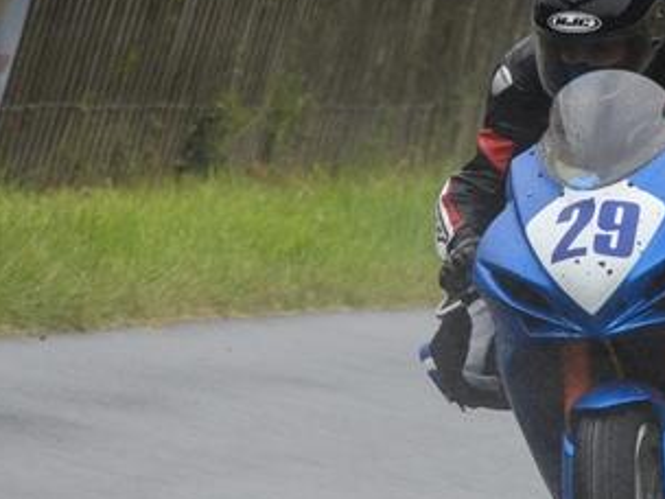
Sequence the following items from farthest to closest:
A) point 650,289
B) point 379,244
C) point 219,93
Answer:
point 219,93
point 379,244
point 650,289

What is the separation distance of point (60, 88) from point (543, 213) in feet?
62.5

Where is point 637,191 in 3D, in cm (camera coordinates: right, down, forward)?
(59, -11, 1215)

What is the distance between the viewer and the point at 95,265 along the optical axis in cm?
2445

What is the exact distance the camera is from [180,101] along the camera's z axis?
33216mm

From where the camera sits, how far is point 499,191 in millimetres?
13389

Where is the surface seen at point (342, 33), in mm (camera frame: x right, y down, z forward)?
(57, -1239, 36070)

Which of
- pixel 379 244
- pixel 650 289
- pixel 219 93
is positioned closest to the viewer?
pixel 650 289

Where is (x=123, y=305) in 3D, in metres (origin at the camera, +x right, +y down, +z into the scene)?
(-0.78, 0.21, 23.57)

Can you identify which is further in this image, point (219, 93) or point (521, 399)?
point (219, 93)

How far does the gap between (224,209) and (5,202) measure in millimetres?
2097

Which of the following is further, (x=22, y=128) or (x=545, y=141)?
(x=22, y=128)

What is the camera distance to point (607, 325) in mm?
11887

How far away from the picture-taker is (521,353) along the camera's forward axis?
12329 millimetres

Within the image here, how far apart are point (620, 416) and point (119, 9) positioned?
20268 millimetres

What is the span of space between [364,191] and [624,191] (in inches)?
791

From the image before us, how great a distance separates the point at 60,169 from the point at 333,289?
16.1ft

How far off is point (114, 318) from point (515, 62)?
397 inches

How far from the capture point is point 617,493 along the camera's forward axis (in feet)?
38.1

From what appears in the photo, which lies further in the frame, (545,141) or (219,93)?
(219,93)

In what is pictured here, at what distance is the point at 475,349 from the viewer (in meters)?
12.9

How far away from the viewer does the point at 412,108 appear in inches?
1480

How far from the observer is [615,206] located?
12.1 m
